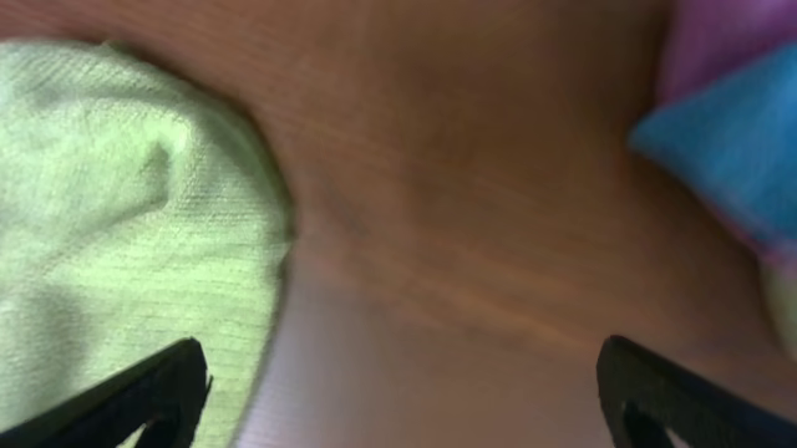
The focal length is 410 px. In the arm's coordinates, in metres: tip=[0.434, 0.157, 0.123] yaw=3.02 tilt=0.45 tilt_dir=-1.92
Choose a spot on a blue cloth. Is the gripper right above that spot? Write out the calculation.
Blue cloth: pixel (717, 137)
Where the gripper would land: (369, 286)
Offset right in the image ≈ 0.176 m
Offset up in the image ≈ 0.080 m
Image right, in the arm's axes = (cos(yaw), sin(yaw)) = (cos(3.02), sin(3.02)) = (-0.993, 0.121)
Image up, in the arm's axes = (-sin(yaw), cos(yaw)) = (-0.121, -0.993)
Move = offset right * image right + offset up * image up = 0.176 * (-0.993, 0.121) + 0.080 * (-0.121, -0.993) = (-0.184, -0.058) m
New position = tip + move = (0.434, 0.157) + (-0.184, -0.058) = (0.250, 0.099) m
Length of the move = sqrt((-0.184)^2 + (-0.058)^2) = 0.193 m
Lined up (within 0.02 m)? 0.193 >= 0.02, so no
